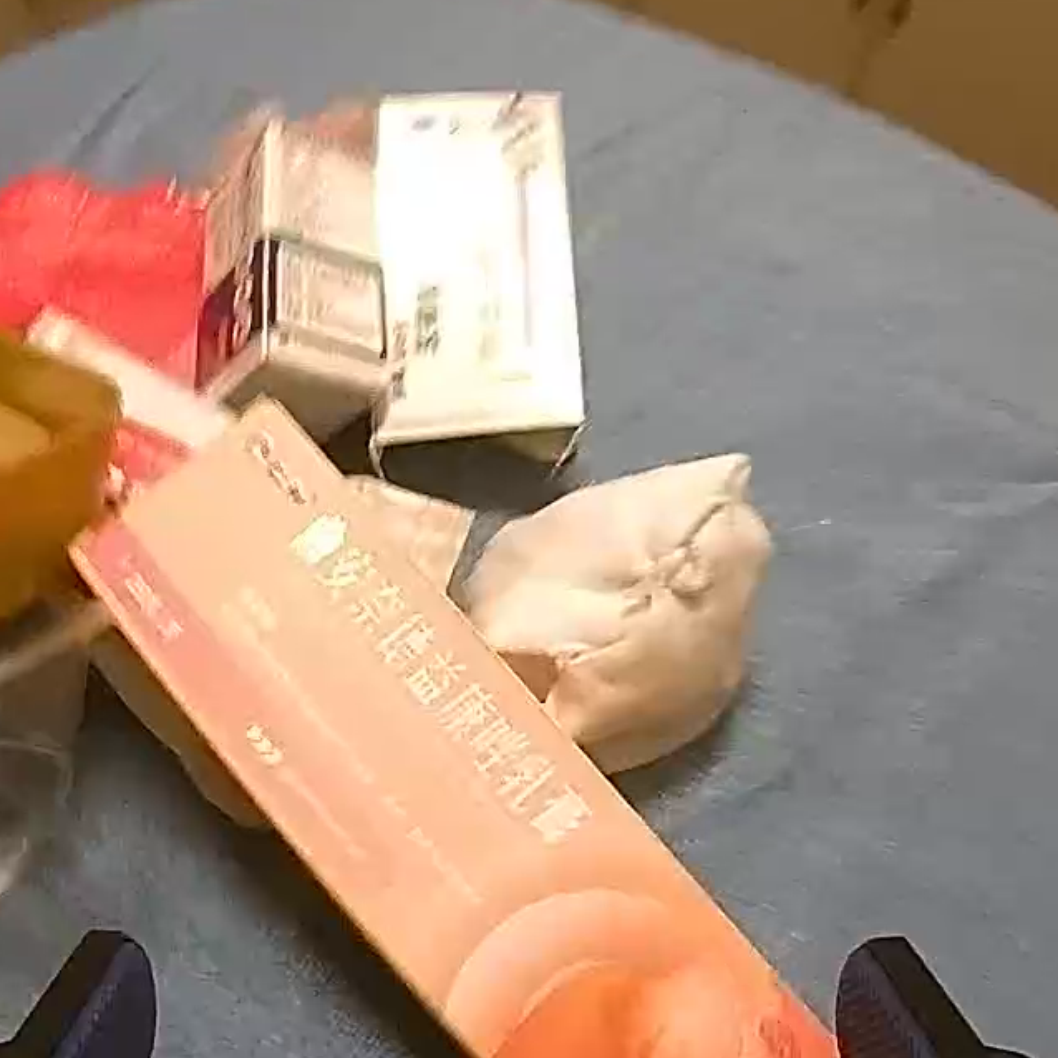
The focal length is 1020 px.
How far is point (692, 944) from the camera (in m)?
0.17
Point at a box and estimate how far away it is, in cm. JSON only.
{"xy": [324, 665], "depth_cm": 16.9}
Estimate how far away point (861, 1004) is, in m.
0.11
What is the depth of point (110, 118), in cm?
36.5
